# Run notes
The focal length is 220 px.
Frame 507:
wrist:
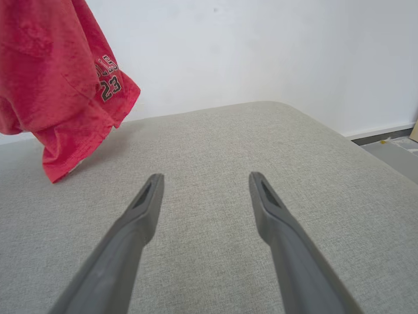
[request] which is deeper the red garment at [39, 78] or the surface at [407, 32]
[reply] the surface at [407, 32]
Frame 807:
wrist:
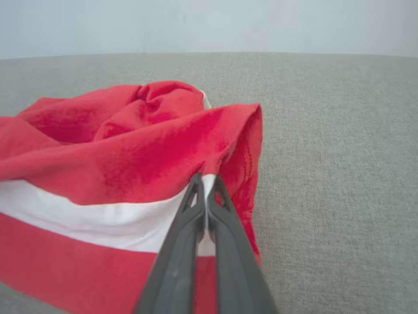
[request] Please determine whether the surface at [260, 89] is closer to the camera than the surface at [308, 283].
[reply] no
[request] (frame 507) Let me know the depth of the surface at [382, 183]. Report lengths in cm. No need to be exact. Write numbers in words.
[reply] twenty-six centimetres
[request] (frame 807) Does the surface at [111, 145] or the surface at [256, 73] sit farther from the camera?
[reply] the surface at [256, 73]
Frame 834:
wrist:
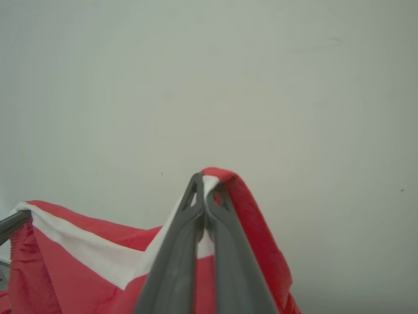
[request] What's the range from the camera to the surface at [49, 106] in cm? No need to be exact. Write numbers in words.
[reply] seventy-five centimetres
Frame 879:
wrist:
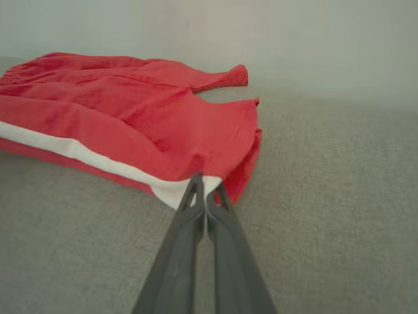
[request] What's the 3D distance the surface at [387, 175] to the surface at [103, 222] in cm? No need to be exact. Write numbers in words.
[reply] twenty-four centimetres
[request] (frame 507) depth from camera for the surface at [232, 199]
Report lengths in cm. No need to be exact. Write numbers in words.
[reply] twenty-four centimetres
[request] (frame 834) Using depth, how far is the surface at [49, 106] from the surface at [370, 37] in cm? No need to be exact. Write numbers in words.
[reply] ninety-two centimetres
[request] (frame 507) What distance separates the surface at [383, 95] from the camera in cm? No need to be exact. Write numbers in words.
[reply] eighty-four centimetres
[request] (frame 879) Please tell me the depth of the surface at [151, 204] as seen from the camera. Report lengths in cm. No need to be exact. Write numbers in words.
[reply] seventeen centimetres
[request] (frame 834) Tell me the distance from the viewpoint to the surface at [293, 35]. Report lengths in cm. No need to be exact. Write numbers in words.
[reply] forty-four centimetres
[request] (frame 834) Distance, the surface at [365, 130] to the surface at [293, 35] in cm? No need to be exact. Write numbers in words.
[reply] twenty-four centimetres
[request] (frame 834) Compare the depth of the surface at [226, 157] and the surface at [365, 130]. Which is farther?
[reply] the surface at [226, 157]
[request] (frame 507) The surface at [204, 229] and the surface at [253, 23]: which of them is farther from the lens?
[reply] the surface at [253, 23]
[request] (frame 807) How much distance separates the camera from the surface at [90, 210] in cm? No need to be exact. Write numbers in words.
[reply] twelve centimetres
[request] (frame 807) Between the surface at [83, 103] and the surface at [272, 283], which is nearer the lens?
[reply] the surface at [272, 283]
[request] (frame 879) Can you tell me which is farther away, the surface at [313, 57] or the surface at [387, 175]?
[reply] the surface at [313, 57]
